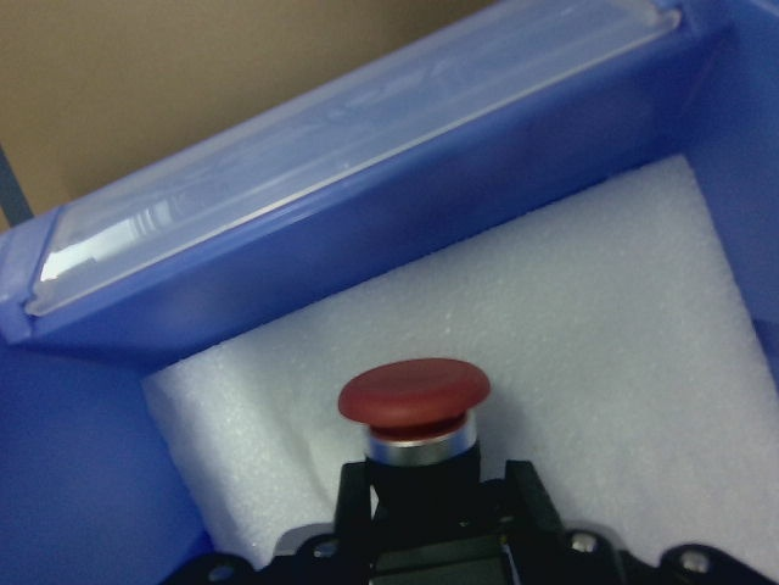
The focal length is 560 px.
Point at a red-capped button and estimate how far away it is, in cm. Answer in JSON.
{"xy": [409, 395], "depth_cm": 13.3}
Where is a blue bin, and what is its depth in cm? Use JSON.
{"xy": [533, 100], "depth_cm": 12.2}
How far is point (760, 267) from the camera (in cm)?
14.3
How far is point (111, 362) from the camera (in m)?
0.159
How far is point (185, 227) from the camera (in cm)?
13.1
